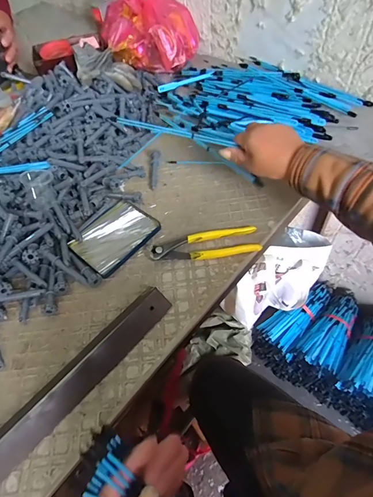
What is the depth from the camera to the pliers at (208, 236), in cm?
49.9
